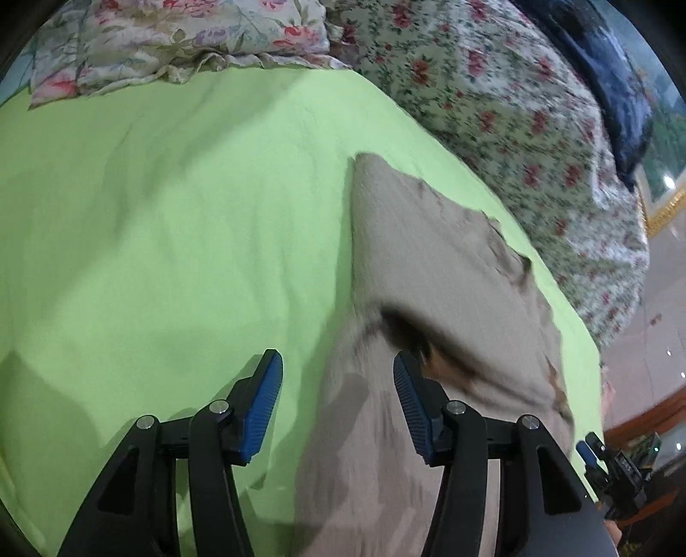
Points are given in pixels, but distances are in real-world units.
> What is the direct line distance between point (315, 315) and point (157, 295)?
3.4 in or so.
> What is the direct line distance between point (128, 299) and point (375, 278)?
5.3 in or so.
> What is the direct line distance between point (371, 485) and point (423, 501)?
1.8 in or so.
